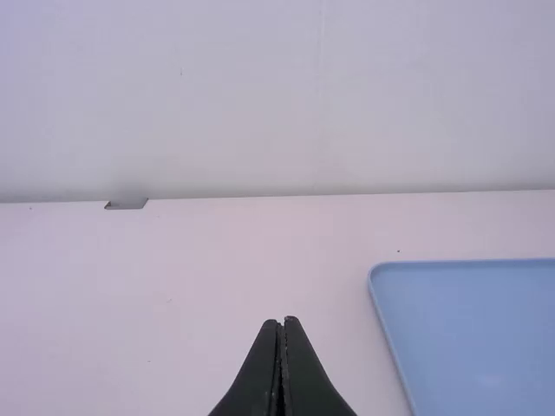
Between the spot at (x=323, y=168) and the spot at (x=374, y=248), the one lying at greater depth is the spot at (x=323, y=168).
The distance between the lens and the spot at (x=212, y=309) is 35.9 cm.
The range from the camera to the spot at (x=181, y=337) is 32.9 cm.
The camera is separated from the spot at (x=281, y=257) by 43.3 cm.
